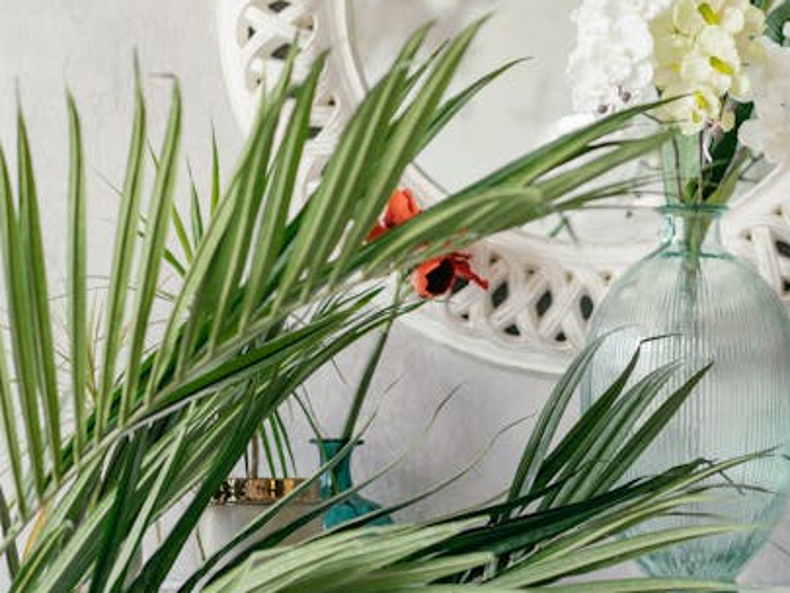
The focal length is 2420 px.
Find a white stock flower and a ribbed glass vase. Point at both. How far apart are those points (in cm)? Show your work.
White stock flower: at (705, 55), depth ≈ 241.3 cm
Ribbed glass vase: at (726, 398), depth ≈ 251.4 cm
Gap in the image plane ≈ 34.9 cm
Depth gap = 251.4 − 241.3 = 10.1 cm
Distance = √(gap in the image plane² + depth gap²) = √(34.9² + 10.1²) = 36.3 cm
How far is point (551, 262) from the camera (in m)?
2.69
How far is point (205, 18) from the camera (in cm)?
273.6
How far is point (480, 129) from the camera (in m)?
2.72
